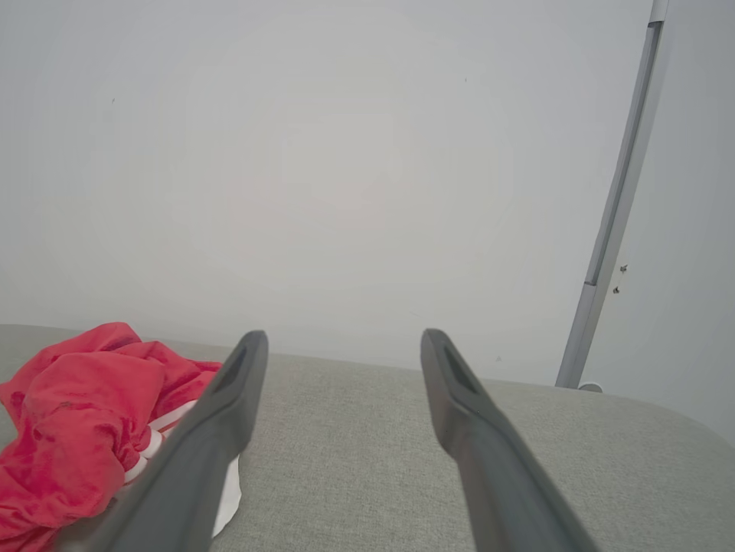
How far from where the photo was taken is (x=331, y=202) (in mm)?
553

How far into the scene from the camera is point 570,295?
0.601 metres

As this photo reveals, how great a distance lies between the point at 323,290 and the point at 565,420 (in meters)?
0.358

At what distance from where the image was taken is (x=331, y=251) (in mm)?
578

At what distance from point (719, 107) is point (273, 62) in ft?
2.030

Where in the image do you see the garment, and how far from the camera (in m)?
[68, 428], 0.212 m

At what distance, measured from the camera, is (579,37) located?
482 millimetres

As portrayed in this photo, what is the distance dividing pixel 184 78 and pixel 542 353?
26.52 inches

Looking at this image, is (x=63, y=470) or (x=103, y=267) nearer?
(x=63, y=470)

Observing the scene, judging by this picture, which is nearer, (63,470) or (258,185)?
(63,470)

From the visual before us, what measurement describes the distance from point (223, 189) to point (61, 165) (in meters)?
0.254

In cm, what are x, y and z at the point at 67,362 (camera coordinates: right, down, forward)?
(-21.1, 6.1, 24.7)

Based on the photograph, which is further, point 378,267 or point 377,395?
point 378,267

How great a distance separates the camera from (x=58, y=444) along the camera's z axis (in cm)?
20.8

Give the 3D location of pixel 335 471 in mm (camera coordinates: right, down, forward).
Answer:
(-26, 156, 300)

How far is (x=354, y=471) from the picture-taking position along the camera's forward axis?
0.993ft

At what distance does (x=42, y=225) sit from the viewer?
0.561m

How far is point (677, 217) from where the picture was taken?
0.595 meters
